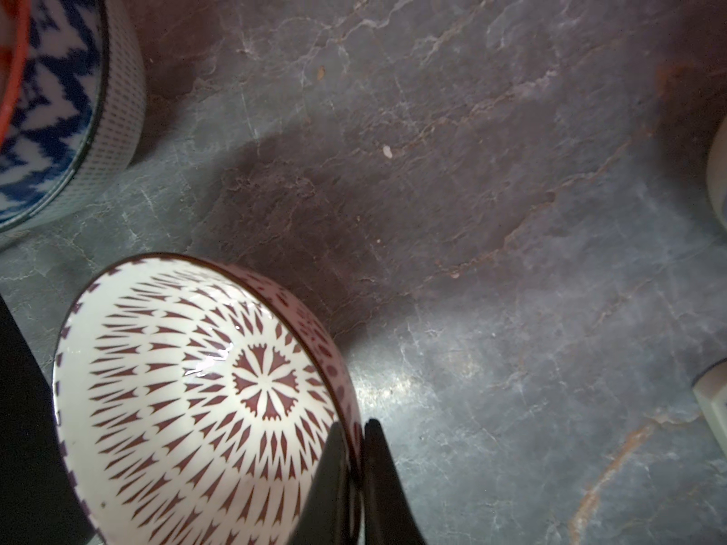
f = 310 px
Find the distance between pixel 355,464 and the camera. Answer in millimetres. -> ~78 millimetres
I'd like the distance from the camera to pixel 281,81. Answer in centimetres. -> ~14.2 centimetres
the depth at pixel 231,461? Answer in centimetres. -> ~13.5 centimetres
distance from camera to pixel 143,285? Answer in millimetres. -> ~107 millimetres
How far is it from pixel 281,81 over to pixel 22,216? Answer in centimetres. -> ~10.9 centimetres
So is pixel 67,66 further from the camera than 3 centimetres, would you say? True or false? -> true
